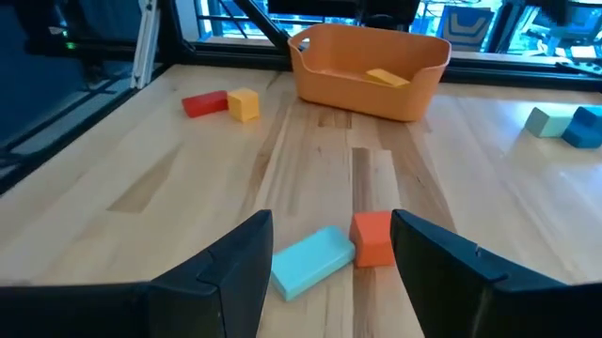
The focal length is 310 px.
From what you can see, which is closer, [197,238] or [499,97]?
[197,238]

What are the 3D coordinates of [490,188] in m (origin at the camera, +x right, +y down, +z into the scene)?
(0.182, 0.018, 0.301)

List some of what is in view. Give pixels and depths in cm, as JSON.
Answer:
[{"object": "orange bin", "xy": [370, 57], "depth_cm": 48.7}, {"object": "tabletop", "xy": [310, 149], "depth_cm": 34.4}, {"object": "teal bar", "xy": [308, 261], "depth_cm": 21.2}]

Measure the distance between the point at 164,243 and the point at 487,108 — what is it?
453mm

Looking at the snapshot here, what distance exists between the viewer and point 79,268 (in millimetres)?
217

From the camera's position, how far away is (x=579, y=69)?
0.521 m

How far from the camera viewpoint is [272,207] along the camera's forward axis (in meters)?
0.272

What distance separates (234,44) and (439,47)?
0.368 metres

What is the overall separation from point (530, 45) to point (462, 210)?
11.780 ft

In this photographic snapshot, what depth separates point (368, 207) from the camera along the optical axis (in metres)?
0.276

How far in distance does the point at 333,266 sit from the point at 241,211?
97mm

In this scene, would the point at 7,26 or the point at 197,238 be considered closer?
the point at 197,238

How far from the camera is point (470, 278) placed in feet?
0.204

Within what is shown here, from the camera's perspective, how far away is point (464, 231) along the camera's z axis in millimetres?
256

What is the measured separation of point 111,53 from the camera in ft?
1.836

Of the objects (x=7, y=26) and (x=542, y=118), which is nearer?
(x=542, y=118)

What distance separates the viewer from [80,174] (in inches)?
11.76

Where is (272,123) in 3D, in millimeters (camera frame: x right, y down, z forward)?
(-44, -60, 390)
